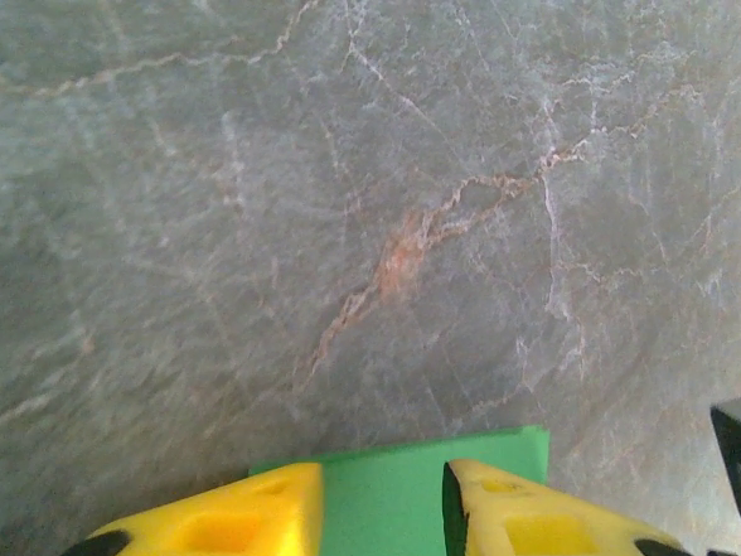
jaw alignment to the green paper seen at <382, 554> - 0 centimetres to the right, then 3 centimetres down.
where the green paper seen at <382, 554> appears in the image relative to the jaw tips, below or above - Below.
